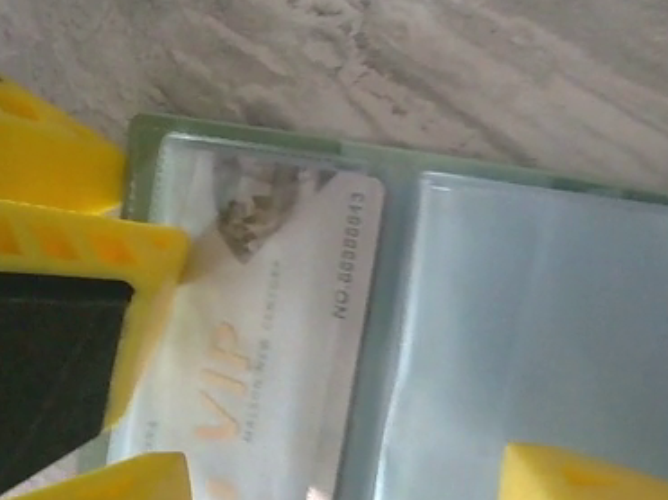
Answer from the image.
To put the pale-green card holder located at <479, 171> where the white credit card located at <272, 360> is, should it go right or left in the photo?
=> left
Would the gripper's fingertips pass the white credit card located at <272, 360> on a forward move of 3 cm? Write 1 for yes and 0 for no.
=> 0
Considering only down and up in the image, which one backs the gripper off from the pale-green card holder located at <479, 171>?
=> down
